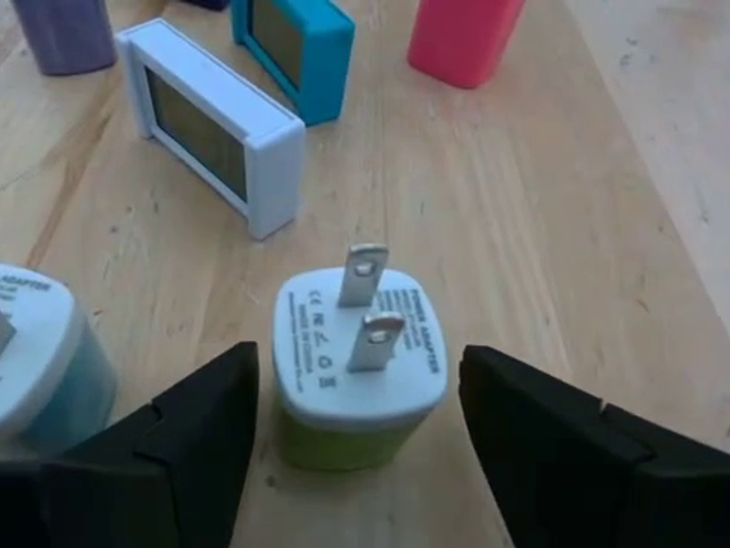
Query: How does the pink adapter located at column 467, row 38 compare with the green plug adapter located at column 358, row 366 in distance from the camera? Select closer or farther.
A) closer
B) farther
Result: B
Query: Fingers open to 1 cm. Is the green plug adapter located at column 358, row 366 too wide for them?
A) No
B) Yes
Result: B
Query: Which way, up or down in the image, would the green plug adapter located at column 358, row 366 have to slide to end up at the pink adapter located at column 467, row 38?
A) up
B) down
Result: A
